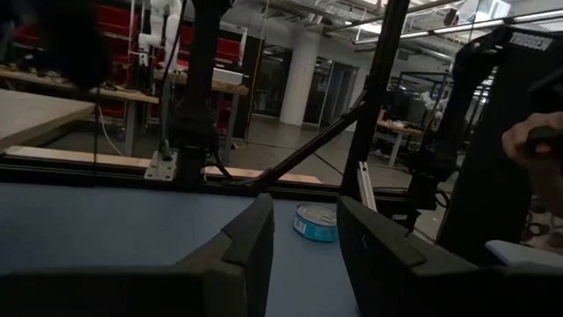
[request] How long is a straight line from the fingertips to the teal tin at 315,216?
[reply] Roughly 40 cm.
